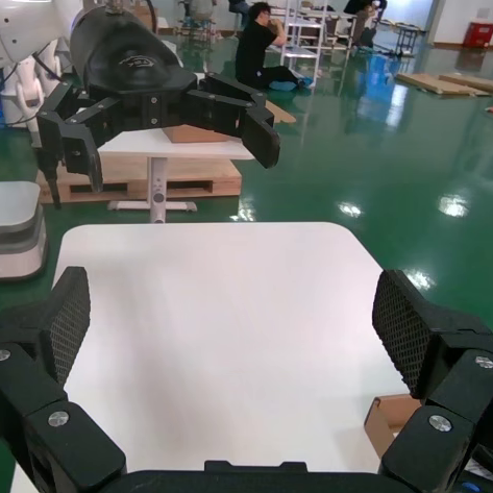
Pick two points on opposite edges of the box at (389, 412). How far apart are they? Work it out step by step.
Actual size ≈ 6.8 cm
Edges: (369, 440), (403, 394)
Size in the image = sqrt((403 - 369)^2 + (440 - 394)^2) = 57 px
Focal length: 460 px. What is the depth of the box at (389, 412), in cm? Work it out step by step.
Depth = focal length * actual size / size in the image = 460 * 6.8 / 57 = 54.9 cm
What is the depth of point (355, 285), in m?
0.772
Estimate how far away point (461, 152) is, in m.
3.493
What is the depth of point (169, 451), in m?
0.521
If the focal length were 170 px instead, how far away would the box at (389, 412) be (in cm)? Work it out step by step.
Depth = focal length * actual size / size in the image = 170 * 6.8 / 57 = 20.3 cm
